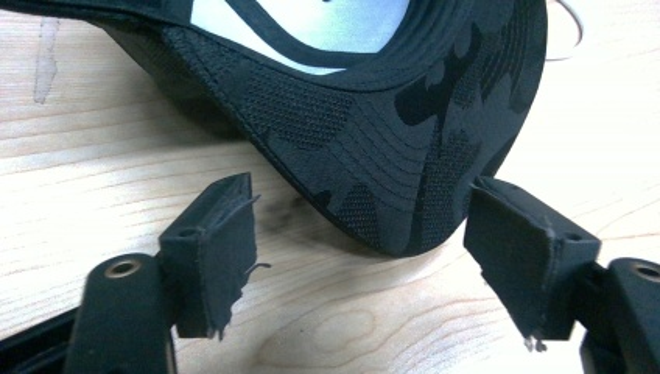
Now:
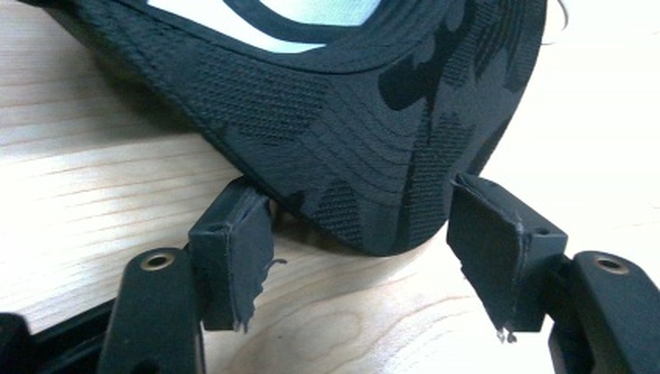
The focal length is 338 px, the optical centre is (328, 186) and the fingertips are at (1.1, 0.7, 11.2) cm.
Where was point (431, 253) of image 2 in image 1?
[446, 257]
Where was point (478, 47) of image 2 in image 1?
[484, 72]
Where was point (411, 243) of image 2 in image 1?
[424, 247]
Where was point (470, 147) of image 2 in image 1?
[478, 162]
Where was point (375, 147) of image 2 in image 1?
[392, 157]
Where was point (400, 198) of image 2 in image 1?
[414, 205]
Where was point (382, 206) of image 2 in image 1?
[397, 210]
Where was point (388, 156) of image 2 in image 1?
[403, 166]
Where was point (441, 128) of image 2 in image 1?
[450, 143]
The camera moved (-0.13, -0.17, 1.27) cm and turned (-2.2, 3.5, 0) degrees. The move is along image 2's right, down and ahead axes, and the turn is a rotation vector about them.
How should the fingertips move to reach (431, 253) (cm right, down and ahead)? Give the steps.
Match in image 1: (446, 257)
Lens distortion: small, but the point shifts too little to triangulate reliably
Depth by eye ≈ 13.4 cm
Right of the camera = (x - centre x) * depth / focal length = (431 - 328) * 13.4 / 338 = 4.1 cm
Down from the camera = (y - centre y) * depth / focal length = (253 - 186) * 13.4 / 338 = 2.7 cm
From the fingertips = (right, down, depth) - fingertips = (4.1, 2.7, 13.4) - (1.1, 0.7, 11.2) = (3.0, 2.0, 2.2) cm
Would closing now pinch that exact spot? no
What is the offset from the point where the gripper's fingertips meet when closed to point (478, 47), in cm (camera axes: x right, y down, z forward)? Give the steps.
Match in image 1: (484, 72)
Lens distortion: small
With the camera's turn undone = (484, 72) rotated by (2.2, -3.5, 0) degrees = (462, 61)
Parallax in x = 462 - 478 = -16 px
Pixels from centre = 462 - 328 = 134 px
Depth = (focal length * move right - pixels from centre * move ahead) / parallax = (338 * (-0.13) - 134 * 1.27) / (-16) = (-43.94 - 170.18) / (-16) = -214.12 / (-16) = 13.4 cm
Right of the camera = (x - centre x) * depth / focal length = (478 - 328) * 13.4 / 338 = 5.9 cm
Down from the camera = (y - centre y) * depth / focal length = (47 - 186) * 13.4 / 338 = -5.5 cm
From the fingertips = (right, down, depth) - fingertips = (5.9, -5.5, 13.4) - (1.1, 0.7, 11.2) = (4.8, -6.2, 2.2) cm
Would closing now pinch that exact spot? no
